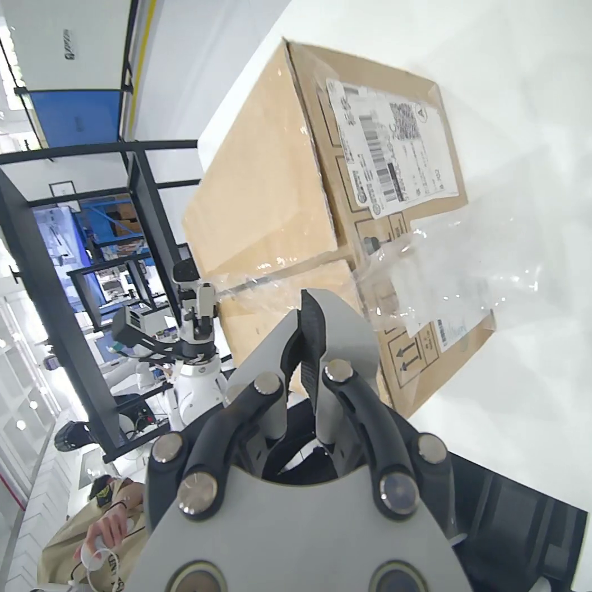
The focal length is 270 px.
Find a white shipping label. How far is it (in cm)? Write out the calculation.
Position in the image: (395, 147)
Edge pixels: (380, 91), (410, 206)
Size in pixels = √((410 - 380)² + (206 - 91)²) = 119 px
True size ≈ 8.0 cm
Depth = focal length · true size / size in pixels = 270 · 8.0 / 119 = 18.2 cm
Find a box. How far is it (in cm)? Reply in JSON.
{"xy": [298, 194], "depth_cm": 16.5}
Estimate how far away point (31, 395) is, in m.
4.25
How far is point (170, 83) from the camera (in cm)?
209.6
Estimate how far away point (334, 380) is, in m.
0.08
